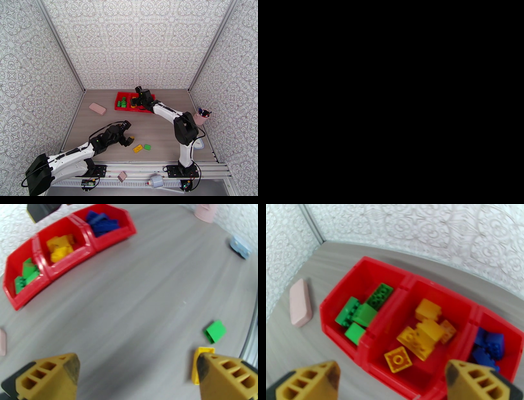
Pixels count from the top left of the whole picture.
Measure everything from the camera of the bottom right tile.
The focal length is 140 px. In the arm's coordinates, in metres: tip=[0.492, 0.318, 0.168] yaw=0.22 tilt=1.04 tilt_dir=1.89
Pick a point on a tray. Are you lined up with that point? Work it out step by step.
Tray: at (369, 336)
Going straight down, the gripper lands at: (409, 373)
Offset right in the image ≈ -0.049 m
Offset up in the image ≈ 0.051 m
Image right, in the arm's axes = (cos(yaw), sin(yaw)) = (cos(0.22), sin(0.22)) = (0.976, 0.218)
Image up, in the arm's axes = (-sin(yaw), cos(yaw)) = (-0.218, 0.976)
Move = offset right × image right + offset up × image up = -0.049 × (0.976, 0.218) + 0.051 × (-0.218, 0.976) = (-0.059, 0.039) m
New position = tip + move = (0.492, 0.318) + (-0.059, 0.039) = (0.433, 0.357) m
Distance to move = √((-0.059)² + 0.039²) = 0.071 m
Lined up (within 0.02 m)? 0.071 ≥ 0.02, so no
